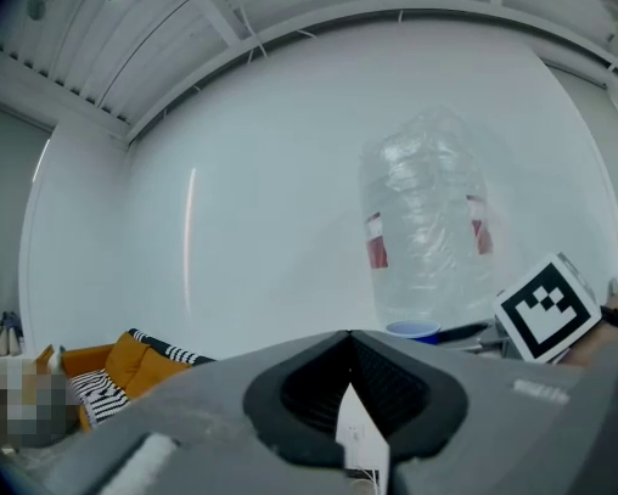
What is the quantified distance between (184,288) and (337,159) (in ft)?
3.586

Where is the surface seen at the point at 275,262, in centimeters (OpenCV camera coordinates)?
(-14.2, 6.2, 78.6)

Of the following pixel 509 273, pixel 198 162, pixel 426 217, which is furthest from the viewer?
pixel 198 162

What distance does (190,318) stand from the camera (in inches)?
38.41

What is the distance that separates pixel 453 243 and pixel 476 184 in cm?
13.0

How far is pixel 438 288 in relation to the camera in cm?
23.9

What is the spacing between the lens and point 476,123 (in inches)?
19.72

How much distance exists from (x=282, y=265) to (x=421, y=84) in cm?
111.4

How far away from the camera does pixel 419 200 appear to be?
0.827 feet

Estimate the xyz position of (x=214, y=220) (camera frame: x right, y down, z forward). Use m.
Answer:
(-0.510, -0.137, 0.958)

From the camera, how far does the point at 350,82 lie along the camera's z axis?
0.749m

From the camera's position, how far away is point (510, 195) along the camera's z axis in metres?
0.441

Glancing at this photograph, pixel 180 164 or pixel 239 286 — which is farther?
pixel 180 164

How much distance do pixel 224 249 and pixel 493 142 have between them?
53.40 inches

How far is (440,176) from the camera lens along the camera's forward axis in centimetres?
24.1

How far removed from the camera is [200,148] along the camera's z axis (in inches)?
44.13

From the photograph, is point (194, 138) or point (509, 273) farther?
point (194, 138)

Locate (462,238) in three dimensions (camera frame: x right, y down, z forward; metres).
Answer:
(0.236, -0.010, 0.223)

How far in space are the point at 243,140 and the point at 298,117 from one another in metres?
0.349

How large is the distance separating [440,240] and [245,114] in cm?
128.5

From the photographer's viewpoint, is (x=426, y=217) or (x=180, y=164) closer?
(x=426, y=217)

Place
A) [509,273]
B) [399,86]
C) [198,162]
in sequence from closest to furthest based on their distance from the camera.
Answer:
[509,273]
[399,86]
[198,162]

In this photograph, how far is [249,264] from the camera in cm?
83.7
